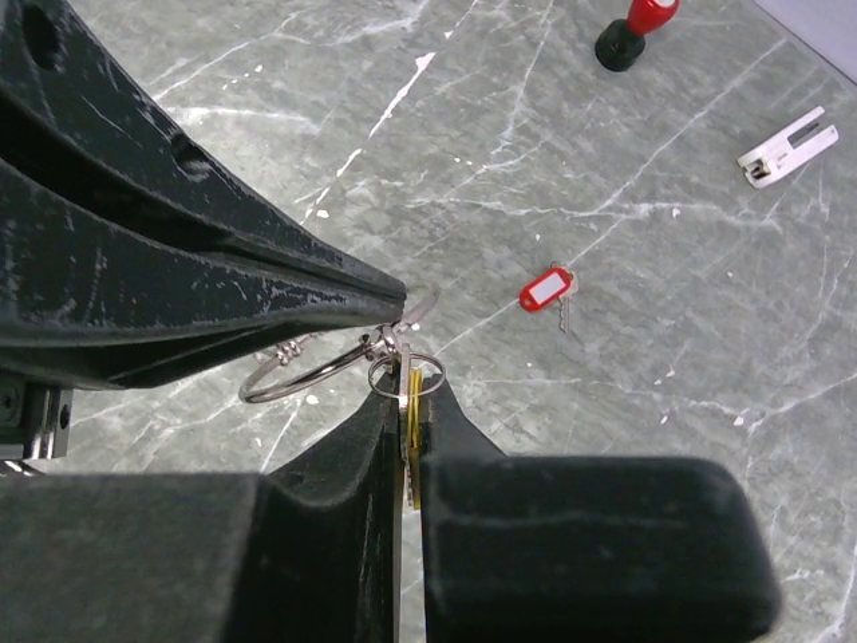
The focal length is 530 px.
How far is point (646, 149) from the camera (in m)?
0.484
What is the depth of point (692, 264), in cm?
47.6
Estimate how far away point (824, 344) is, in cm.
49.5
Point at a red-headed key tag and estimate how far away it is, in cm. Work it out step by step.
Location: (542, 291)
Edge pixels: (523, 306), (570, 272)
Apparent size = √((570 − 523)² + (306 − 272)²) = 58 px
True size ≈ 5.0 cm
Distance from the camera = focal length × true size / apparent size = 530 × 5.0 / 58 = 45.7 cm
